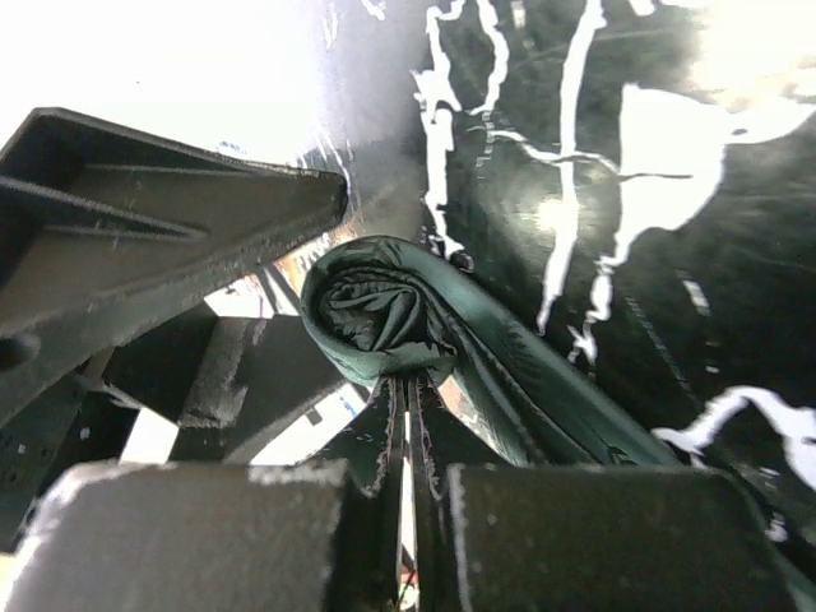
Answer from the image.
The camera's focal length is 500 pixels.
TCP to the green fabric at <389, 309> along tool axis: 1.3 centimeters
